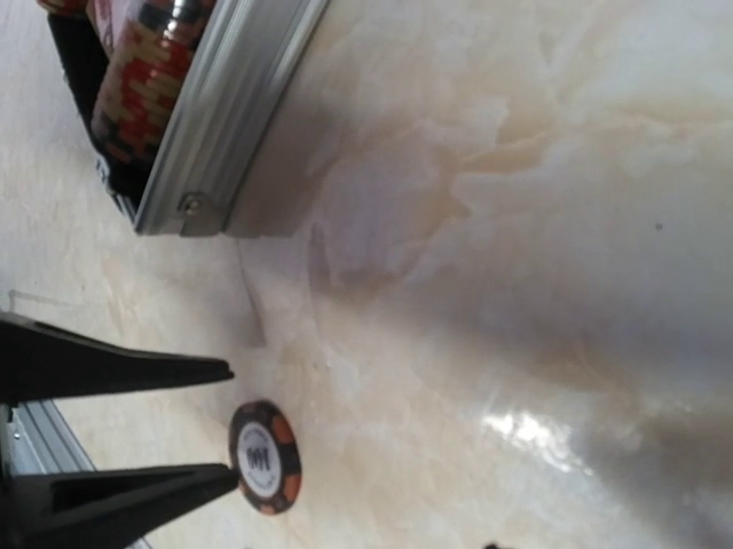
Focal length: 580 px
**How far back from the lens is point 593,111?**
Somewhere near 0.109 m.

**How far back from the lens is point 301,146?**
Somewhere near 0.176 m.

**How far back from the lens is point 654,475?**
Somewhere near 0.102 m.

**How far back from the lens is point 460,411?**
Somewhere near 0.135 m.

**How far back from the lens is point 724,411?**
Somewhere near 0.092 m.

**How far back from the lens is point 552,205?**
Somewhere near 0.117 m.

